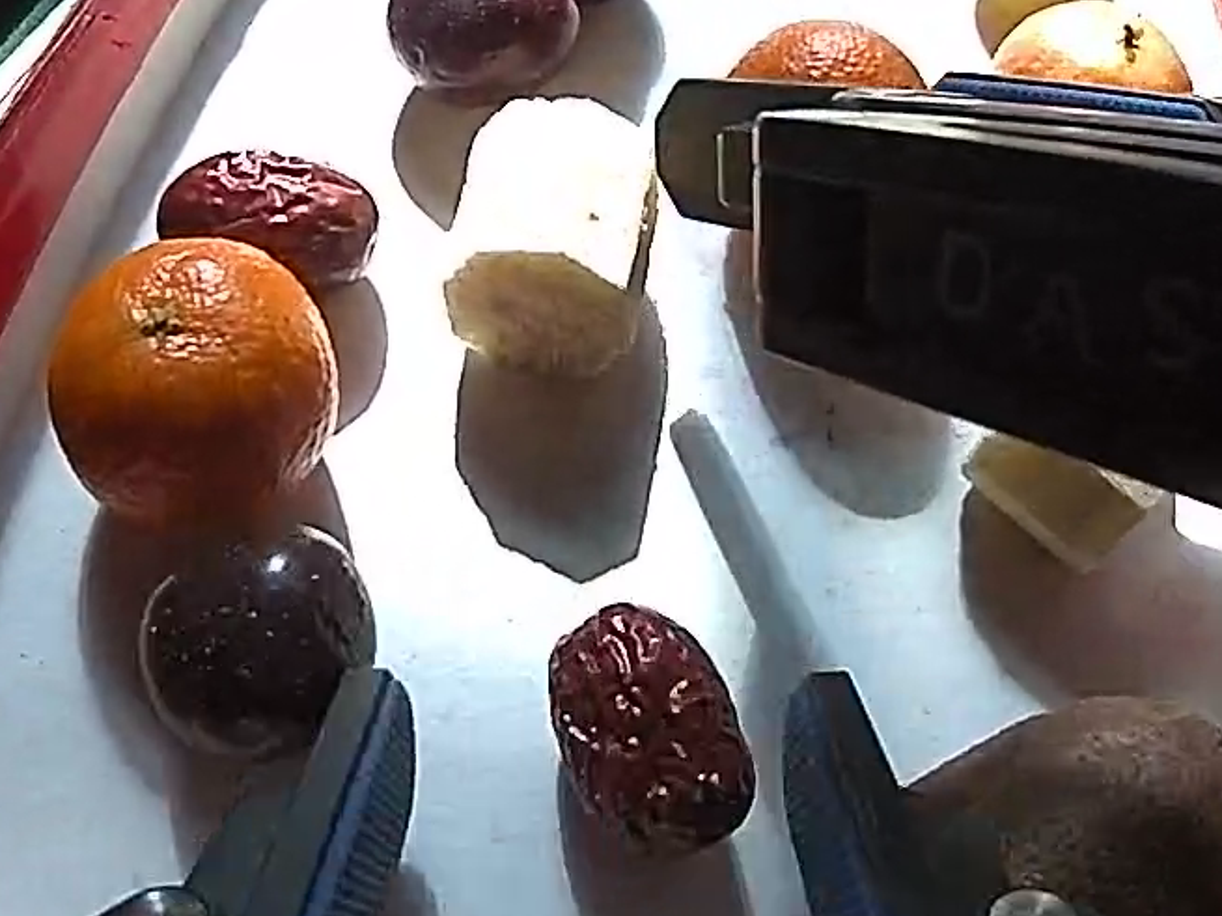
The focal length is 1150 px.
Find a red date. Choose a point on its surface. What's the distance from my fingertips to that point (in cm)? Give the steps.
Where the fingertips would meet: pixel (595, 704), depth ≈ 13.1 cm
Red date: pixel (650, 724), depth ≈ 12.0 cm
Ahead = object depth − fingertip depth = 12.0 − 13.1 = -1.1 cm
Right of the fingertips ≈ 0.6 cm
Down from the fingertips ≈ 0.0 cm
Straight-line distance = √(ahead² + right² + down²) = √((-1.1)² + 0.6² + 0.0²) = 1.3 cm
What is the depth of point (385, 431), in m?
0.155
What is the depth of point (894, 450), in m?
0.162
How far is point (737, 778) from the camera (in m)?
0.121
